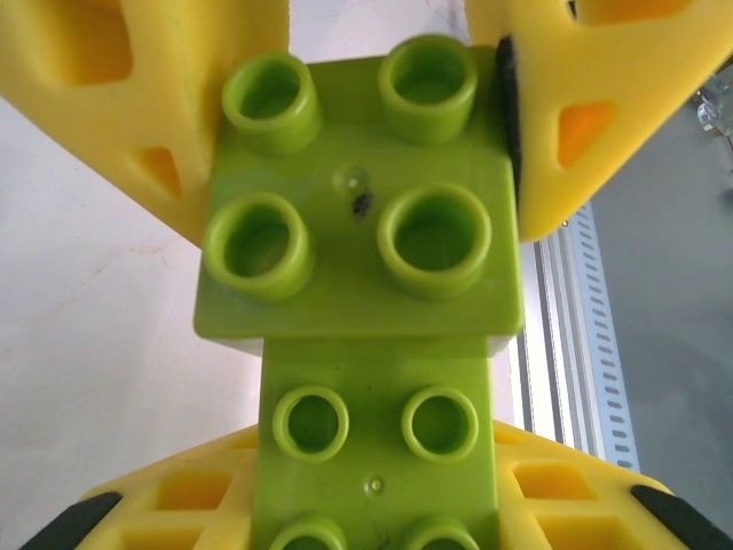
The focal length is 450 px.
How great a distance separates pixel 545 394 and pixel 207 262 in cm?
31.7

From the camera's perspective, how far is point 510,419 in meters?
0.289

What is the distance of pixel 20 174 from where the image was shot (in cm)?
19.6

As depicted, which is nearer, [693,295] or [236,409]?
[236,409]

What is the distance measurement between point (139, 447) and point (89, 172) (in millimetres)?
128

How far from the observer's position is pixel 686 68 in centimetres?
3.7

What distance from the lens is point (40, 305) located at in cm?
18.2

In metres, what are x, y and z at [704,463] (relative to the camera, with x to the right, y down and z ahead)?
(0.293, 0.164, 0.387)

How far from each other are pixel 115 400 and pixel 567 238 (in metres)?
0.364

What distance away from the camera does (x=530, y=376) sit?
315mm

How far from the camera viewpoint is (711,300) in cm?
50.6

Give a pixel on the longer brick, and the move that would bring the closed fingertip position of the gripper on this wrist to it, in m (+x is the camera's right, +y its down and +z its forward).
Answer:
(378, 447), offset (0.000, -0.014, -0.040)

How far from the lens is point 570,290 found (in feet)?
1.227

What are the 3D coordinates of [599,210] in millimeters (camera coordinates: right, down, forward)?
(232, -64, 446)

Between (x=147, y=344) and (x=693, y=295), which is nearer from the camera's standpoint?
(x=147, y=344)

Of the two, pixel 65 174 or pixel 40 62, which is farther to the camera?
pixel 65 174

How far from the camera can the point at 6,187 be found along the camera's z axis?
0.627ft

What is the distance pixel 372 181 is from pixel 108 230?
0.198 m
